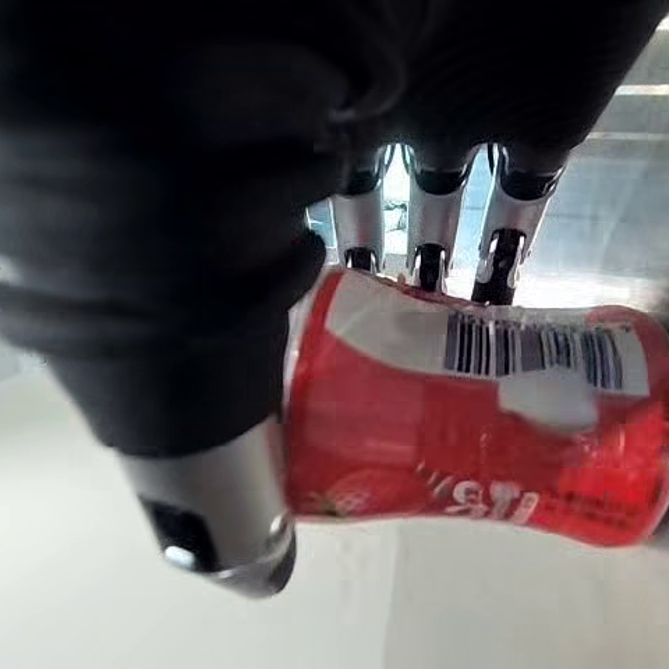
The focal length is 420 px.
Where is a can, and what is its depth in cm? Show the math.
Location: (438, 404)
Endpoints: (479, 519), (498, 307)
Apparent size = √((498 - 479)² + (519 - 307)²) = 213 px
Physical size ≈ 4.8 cm
Depth = focal length × physical size / apparent size = 420 × 4.8 / 213 = 9.5 cm
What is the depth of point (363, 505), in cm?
8.7
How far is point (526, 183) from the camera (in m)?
0.110
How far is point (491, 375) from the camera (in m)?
0.090
